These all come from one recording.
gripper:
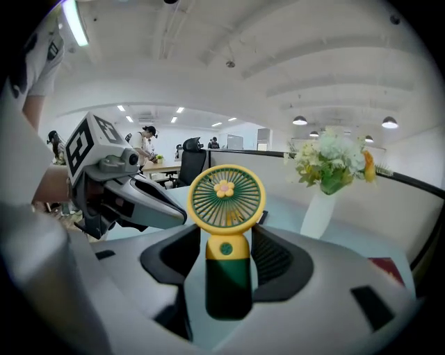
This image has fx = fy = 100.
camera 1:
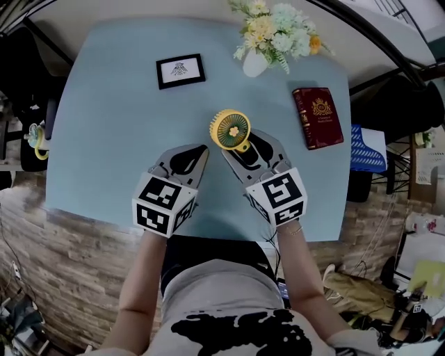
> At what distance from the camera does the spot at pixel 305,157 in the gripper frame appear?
about 0.6 ft
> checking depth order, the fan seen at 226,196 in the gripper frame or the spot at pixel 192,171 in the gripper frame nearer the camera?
the fan seen at 226,196 in the gripper frame
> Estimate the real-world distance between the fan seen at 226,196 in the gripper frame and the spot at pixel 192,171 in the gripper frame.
about 3.7 ft
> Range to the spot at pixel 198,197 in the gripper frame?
about 0.3 ft
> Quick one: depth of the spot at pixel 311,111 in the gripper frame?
about 12.0 ft
